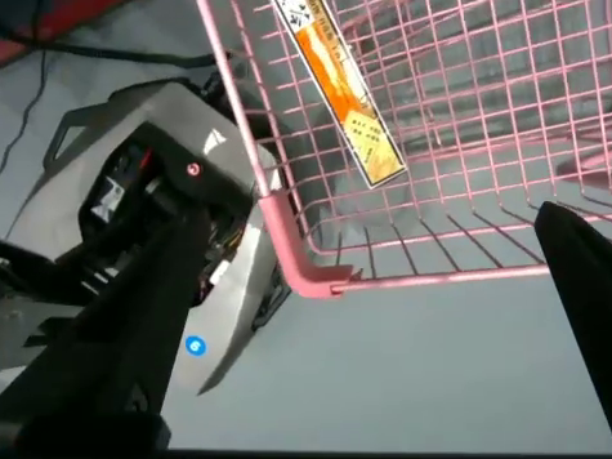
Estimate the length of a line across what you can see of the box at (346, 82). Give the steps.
Actual size ≈ 3.9 cm
Endpoints: (321, 95), (361, 75)
Size in pixels = sqrt((361 - 321)^2 + (95 - 75)^2) = 45 px
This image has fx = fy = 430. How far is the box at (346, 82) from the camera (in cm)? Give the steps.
Depth = focal length * actual size / size in pixels = 430 * 3.9 / 45 = 37.3 cm
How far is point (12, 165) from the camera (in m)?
1.279
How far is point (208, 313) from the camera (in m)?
0.940
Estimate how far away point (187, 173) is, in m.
0.821
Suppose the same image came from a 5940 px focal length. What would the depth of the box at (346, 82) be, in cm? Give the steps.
Depth = focal length * actual size / size in pixels = 5940 * 3.9 / 45 = 514.8 cm
